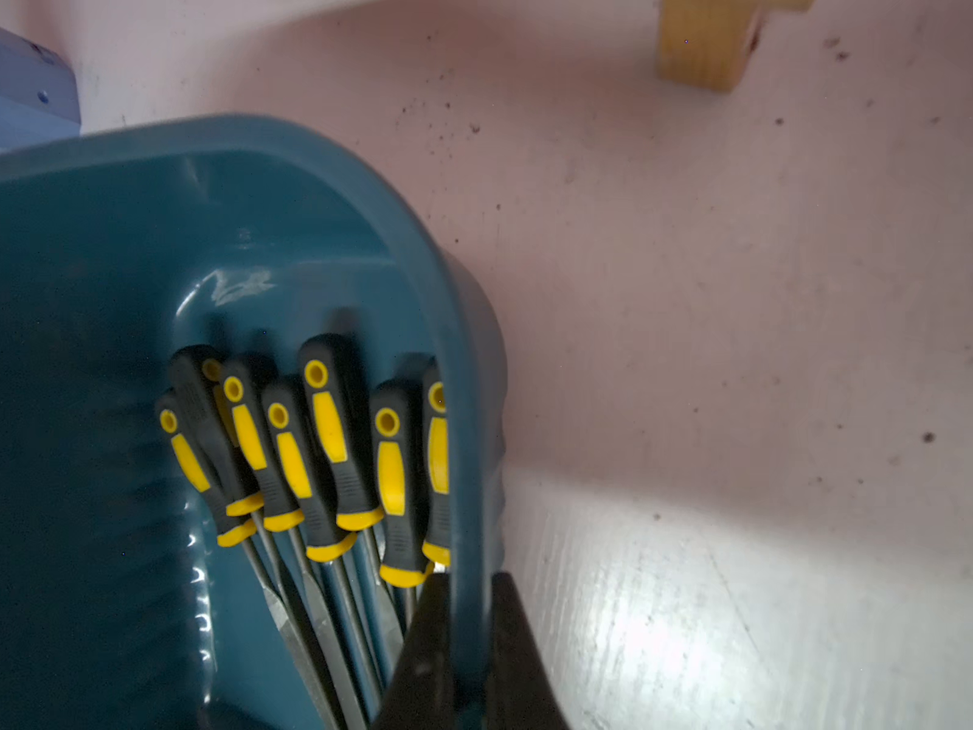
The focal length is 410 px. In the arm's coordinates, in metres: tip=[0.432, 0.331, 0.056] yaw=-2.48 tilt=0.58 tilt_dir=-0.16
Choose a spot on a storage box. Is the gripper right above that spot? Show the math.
Storage box: at (58, 379)
Where the gripper would land: (536, 529)
Offset right in the image ≈ -0.166 m
Offset up in the image ≈ 0.043 m
Image right, in the arm's axes = (cos(yaw), sin(yaw)) = (cos(-2.48), sin(-2.48)) = (-0.789, -0.614)
Image up, in the arm's axes = (-sin(yaw), cos(yaw)) = (0.614, -0.789)
Move = offset right · image right + offset up · image up = -0.166 · (-0.789, -0.614) + 0.043 · (0.614, -0.789) = (0.157, 0.068) m
Target = tip + move = (0.432, 0.331) + (0.157, 0.068) = (0.589, 0.399) m
Length of the move = √(0.157² + 0.068²) = 0.171 m
Lined up (within 0.02 m)? 0.171 ≥ 0.02, so no
